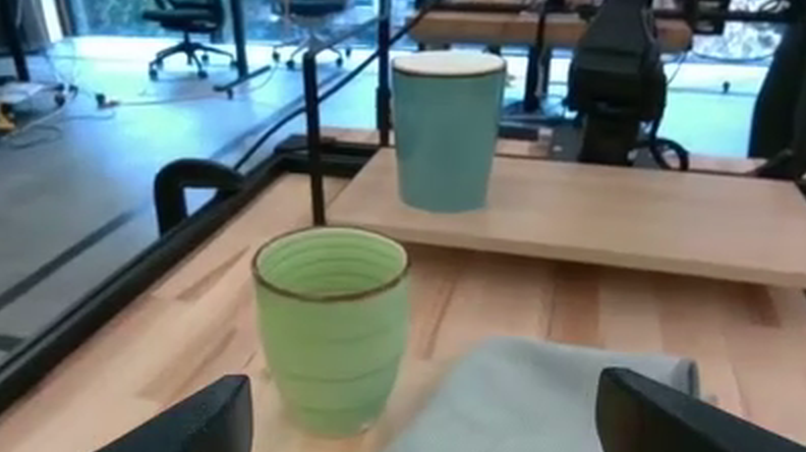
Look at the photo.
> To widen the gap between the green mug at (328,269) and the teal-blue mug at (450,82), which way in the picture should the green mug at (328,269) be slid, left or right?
left
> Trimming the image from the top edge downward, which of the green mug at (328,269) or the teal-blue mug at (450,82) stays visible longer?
the green mug
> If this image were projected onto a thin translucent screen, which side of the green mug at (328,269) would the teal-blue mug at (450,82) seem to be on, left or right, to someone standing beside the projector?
right
